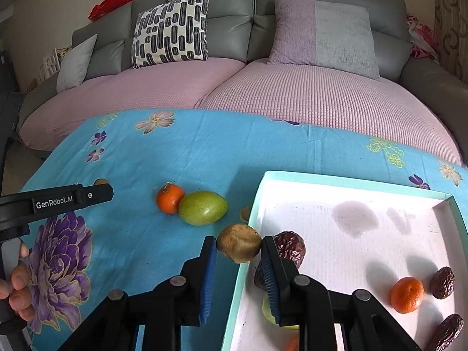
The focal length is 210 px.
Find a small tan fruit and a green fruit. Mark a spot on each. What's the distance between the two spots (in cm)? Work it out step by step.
Small tan fruit: pixel (238, 241), depth ≈ 11.9 cm
Green fruit: pixel (201, 208), depth ≈ 20.6 cm
Gap in the image plane ≈ 3.9 cm
Depth gap = 20.6 - 11.9 = 8.7 cm
Straight-line distance = sqrt(gap in the image plane^2 + depth gap^2) = sqrt(3.9^2 + 8.7^2) = 9.5 cm
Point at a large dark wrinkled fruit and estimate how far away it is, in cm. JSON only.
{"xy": [290, 244], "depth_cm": 16.1}
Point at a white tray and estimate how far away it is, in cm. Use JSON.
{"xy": [368, 235], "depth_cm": 19.0}
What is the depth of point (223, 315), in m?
0.16
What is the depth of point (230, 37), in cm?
74.1
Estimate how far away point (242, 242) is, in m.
0.12
